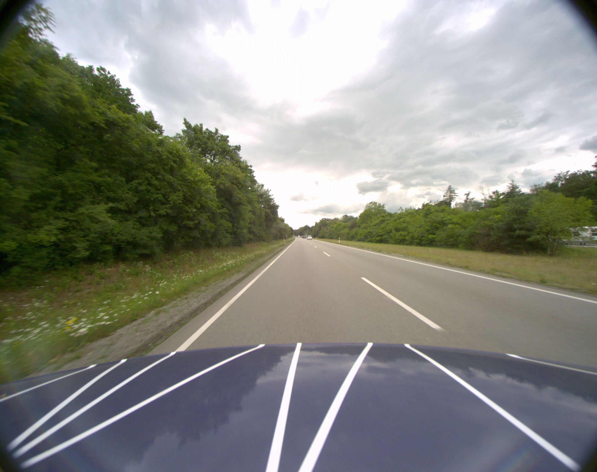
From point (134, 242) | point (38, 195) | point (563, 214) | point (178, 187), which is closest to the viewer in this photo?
point (38, 195)

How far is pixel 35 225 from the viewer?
230 inches

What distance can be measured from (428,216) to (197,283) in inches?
1212

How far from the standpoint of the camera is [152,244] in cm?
903

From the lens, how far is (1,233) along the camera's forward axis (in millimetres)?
4769

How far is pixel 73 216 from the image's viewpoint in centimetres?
642

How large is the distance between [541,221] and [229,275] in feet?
71.5

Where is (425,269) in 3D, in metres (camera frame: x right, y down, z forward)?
(5.66, 1.39, 9.44)

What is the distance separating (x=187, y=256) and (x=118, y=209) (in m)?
4.75

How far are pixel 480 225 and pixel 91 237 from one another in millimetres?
29763

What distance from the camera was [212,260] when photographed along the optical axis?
1486cm

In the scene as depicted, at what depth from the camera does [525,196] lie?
17397mm

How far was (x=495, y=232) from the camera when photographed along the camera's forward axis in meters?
18.6

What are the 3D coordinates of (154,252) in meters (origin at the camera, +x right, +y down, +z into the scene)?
(-6.25, 0.61, 9.02)

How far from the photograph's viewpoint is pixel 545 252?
16543 mm

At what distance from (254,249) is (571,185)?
76.9 meters

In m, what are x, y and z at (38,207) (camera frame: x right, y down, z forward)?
(-7.52, -0.88, 6.03)

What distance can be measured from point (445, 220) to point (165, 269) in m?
32.5

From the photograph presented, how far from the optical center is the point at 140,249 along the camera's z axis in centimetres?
868

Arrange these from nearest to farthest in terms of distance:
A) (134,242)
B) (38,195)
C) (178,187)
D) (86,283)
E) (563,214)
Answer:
(38,195), (86,283), (134,242), (178,187), (563,214)

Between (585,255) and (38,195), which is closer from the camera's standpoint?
(38,195)

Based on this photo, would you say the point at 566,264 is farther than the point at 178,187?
Yes
